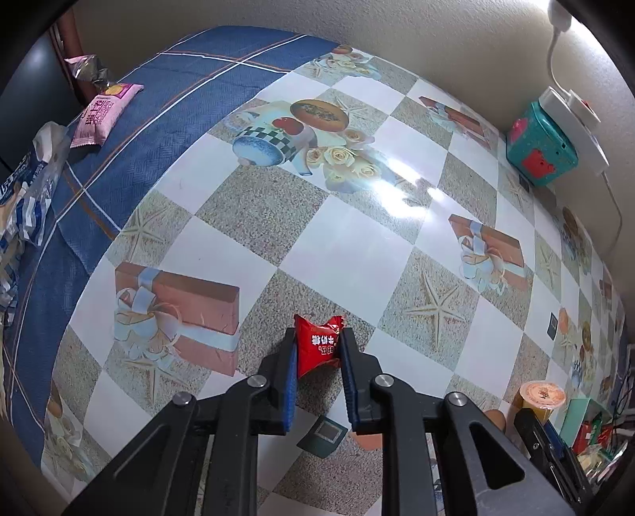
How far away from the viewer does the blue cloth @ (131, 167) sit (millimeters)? 145 millimeters
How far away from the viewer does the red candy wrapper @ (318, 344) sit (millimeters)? 117 millimeters
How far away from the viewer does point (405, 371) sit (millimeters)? 132 millimeters
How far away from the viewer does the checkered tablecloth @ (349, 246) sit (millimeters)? 149 millimeters
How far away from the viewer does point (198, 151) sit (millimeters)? 155 millimeters
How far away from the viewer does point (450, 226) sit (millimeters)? 164 millimeters
